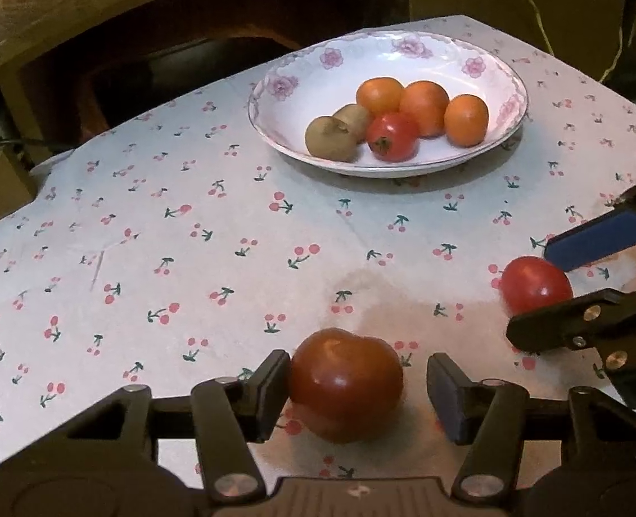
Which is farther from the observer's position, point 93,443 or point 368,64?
point 368,64

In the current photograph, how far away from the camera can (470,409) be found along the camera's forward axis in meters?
0.089

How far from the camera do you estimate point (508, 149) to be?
215 millimetres

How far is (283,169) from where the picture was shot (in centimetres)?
23.3

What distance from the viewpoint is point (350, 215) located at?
203 millimetres

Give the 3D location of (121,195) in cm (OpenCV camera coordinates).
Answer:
(-12.7, -4.0, 24.5)

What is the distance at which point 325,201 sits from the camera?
0.694 ft

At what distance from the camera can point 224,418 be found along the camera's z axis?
0.081 meters

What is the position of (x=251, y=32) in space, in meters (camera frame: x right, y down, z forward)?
(-0.063, -0.198, 0.326)

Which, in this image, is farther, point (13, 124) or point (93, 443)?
point (13, 124)

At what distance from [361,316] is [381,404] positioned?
53 mm

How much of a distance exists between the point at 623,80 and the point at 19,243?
912 mm

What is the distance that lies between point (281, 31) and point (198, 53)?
0.080 m

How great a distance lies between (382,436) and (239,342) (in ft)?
0.226

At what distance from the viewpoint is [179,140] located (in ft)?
0.900

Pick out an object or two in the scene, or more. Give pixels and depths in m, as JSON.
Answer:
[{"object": "dark red tomato", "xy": [346, 390], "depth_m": 0.115}, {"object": "white floral plate", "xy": [495, 64], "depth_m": 0.228}]

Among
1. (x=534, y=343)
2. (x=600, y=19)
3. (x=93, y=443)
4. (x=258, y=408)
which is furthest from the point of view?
(x=600, y=19)

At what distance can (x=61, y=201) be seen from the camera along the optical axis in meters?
0.257
